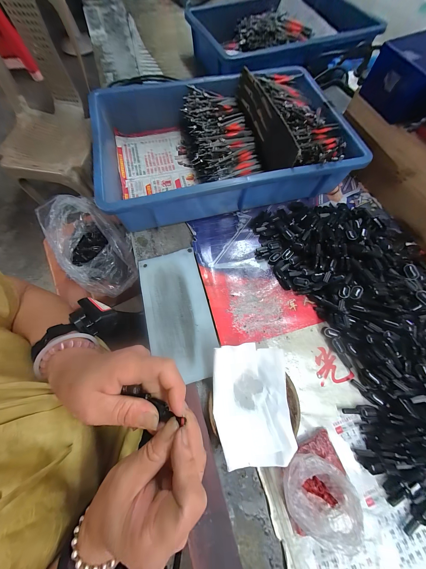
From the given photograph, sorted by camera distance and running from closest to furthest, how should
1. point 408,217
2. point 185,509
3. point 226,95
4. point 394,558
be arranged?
point 185,509, point 394,558, point 408,217, point 226,95

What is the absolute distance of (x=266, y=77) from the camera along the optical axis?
386mm

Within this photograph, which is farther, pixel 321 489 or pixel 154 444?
pixel 321 489

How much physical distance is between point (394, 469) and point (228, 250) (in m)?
0.349

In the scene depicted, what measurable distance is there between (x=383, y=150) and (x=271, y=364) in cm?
42.1

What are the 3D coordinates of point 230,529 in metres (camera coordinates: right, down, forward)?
(0.019, 0.269, 0.209)

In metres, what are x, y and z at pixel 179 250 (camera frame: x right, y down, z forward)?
(-0.058, -0.059, 0.323)

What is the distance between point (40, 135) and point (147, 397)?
1230mm

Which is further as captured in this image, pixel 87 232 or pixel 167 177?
pixel 87 232

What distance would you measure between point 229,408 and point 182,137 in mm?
524

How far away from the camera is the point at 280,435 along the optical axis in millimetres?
223

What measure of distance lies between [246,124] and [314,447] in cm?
53.3

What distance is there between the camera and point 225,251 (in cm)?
33.0

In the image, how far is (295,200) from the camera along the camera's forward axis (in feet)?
1.220

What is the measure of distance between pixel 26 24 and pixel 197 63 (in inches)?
28.56

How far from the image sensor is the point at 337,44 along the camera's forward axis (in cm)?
44.7

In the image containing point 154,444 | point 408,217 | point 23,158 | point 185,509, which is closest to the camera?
point 185,509

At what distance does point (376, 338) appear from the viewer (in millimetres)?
254

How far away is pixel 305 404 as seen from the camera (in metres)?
0.250

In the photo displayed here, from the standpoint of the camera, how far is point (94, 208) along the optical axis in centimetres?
39.8

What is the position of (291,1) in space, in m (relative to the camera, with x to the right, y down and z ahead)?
(0.217, -0.785, 0.526)

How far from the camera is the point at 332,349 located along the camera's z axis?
27.7cm
